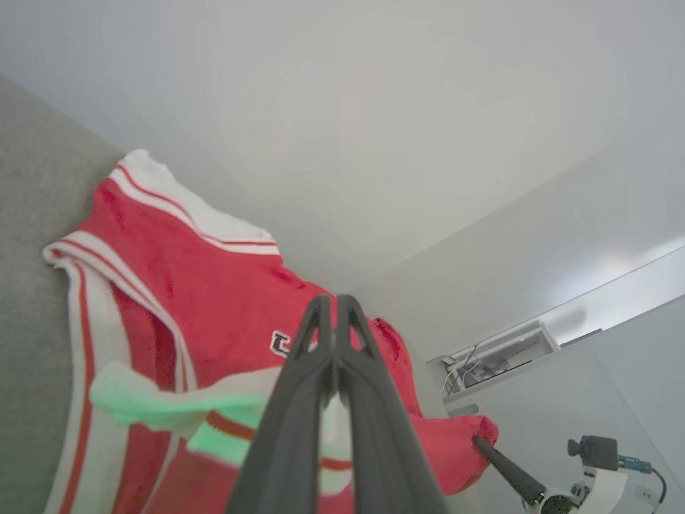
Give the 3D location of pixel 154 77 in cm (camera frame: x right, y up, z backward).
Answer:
(-19.9, 19.0, -35.8)

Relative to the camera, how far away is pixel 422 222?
64.5 centimetres

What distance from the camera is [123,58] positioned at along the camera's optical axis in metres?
0.336

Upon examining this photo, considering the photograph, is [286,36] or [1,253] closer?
[1,253]

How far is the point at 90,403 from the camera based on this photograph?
156 millimetres

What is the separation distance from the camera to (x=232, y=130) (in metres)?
0.431

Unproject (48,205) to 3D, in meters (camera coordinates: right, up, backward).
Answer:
(-0.170, 0.030, -0.195)

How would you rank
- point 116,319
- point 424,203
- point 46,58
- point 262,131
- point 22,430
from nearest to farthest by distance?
point 22,430 → point 116,319 → point 46,58 → point 262,131 → point 424,203

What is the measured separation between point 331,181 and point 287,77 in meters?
0.171

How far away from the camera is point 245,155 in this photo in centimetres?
46.2

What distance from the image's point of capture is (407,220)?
0.634 metres

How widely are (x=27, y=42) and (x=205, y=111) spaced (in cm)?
16.9

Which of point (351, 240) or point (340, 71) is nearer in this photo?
point (340, 71)

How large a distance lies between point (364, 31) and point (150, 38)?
0.219 metres

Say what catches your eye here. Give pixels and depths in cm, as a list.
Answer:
- garment [203,299]: 25.6 cm

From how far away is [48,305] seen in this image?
16.5 centimetres

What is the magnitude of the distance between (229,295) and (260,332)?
0.128ft

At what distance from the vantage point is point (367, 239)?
2.137ft
